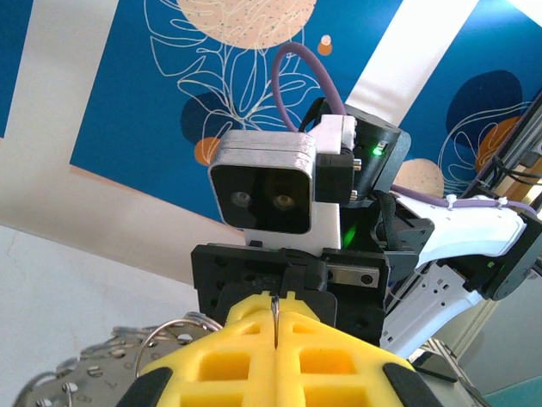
**what is distance between the surface at (72,38) and the surface at (39,30)
I need it in inches. Number only.**
1.9

**what is distance between the surface at (519,18) and the surface at (139,236)
I need it in inches. Number only.**
33.2

**what is distance between the surface at (490,107) and the surface at (454,205)
I need it in inches. Number only.**
17.7

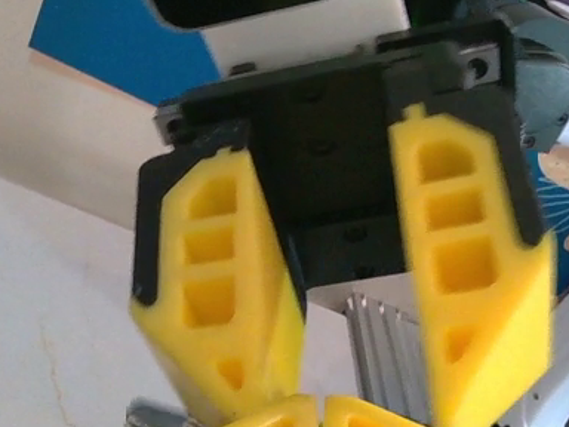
**what is distance between the surface at (556,103) and the surface at (286,300)
I need it in inches. Number only.**
6.6

**what is distance between the surface at (335,361) and the surface at (522,301)
I need it in inches. Number only.**
23.6

**what is distance between the surface at (140,128) and the surface at (257,384)
I need it in inches. Number only.**
25.1

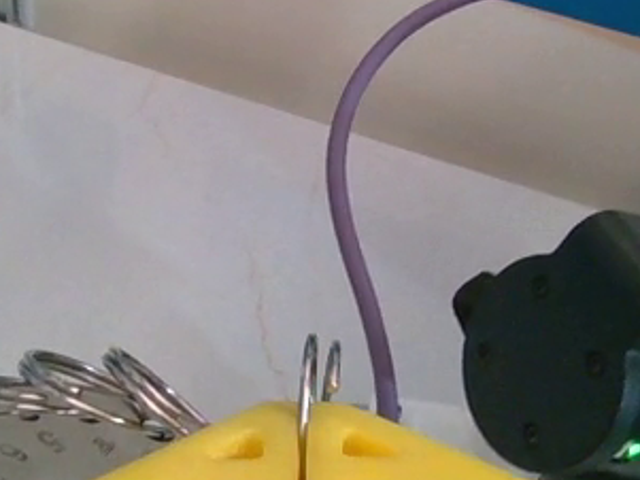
**what is distance between the surface at (81,251) and the surface at (449,249)
I need it in inches. Number only.**
10.2

**what is distance between the surface at (39,449) and the surface at (5,200)
I need it in inches. Number only.**
18.8

**what is distance between the surface at (166,304) and the surface at (234,9)
I need it in inches. Number only.**
13.4

